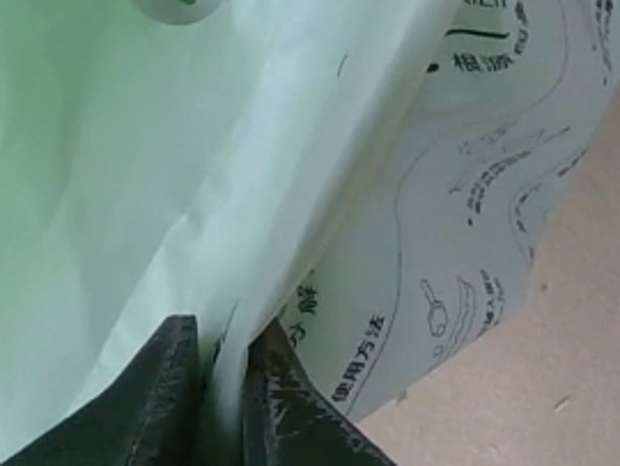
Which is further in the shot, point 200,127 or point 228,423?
point 200,127

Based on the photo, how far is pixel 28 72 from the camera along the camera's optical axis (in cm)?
15.1

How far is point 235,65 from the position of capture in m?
0.159

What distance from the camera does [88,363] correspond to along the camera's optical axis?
0.154 metres

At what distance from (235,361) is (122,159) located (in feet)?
0.164

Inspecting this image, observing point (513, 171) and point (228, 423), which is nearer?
point (228, 423)

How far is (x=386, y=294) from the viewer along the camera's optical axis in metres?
0.169

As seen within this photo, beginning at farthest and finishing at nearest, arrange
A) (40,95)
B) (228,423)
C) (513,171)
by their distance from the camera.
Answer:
(513,171) > (40,95) > (228,423)

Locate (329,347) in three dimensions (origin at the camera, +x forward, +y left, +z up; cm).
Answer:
(15.8, -0.3, -2.0)

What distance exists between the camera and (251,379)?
117 mm

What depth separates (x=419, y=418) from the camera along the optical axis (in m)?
0.287

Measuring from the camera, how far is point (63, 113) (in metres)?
0.154

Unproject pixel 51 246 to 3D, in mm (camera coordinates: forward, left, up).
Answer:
(156, 46, -2)

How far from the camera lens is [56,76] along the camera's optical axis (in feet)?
0.502

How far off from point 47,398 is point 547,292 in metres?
0.169

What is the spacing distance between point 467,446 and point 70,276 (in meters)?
0.167

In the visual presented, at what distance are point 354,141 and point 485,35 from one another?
0.131 ft

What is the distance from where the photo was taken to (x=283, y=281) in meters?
0.129

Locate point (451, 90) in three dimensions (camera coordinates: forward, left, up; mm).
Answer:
(161, -25, 26)

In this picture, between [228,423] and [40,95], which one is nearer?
[228,423]

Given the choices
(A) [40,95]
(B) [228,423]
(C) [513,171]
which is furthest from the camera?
(C) [513,171]

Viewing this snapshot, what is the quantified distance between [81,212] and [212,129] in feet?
0.090
